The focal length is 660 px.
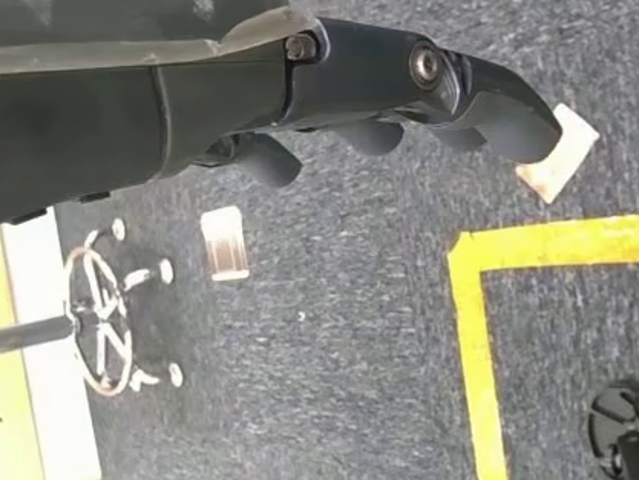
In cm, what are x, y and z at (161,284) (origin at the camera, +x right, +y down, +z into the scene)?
(-24.7, 7.1, 105.5)

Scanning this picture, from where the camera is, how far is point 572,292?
1.930 feet

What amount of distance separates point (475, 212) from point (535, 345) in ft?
0.464

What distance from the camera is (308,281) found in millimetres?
826

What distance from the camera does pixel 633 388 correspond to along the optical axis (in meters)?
0.555

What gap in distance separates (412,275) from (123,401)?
0.716 metres

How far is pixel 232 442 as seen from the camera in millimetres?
988

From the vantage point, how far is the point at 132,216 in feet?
3.565

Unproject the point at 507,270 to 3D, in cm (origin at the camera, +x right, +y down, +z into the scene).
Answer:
(18.3, 3.0, 63.1)

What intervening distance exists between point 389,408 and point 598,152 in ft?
1.232

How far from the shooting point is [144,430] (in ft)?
3.827

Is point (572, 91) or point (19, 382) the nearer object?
point (572, 91)

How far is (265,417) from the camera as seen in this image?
0.925 metres

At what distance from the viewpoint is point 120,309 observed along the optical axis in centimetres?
115.7

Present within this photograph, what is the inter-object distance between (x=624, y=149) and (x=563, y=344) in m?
0.185

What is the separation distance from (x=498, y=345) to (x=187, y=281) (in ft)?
1.703

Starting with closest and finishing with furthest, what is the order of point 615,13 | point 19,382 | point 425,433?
point 615,13
point 425,433
point 19,382

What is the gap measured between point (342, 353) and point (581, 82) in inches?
16.37

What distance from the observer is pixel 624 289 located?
0.555 meters

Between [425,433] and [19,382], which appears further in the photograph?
[19,382]

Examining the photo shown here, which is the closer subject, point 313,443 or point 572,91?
point 572,91

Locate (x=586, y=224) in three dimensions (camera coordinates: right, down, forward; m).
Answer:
(0.235, -0.013, 0.571)

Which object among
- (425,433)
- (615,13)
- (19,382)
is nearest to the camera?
(615,13)
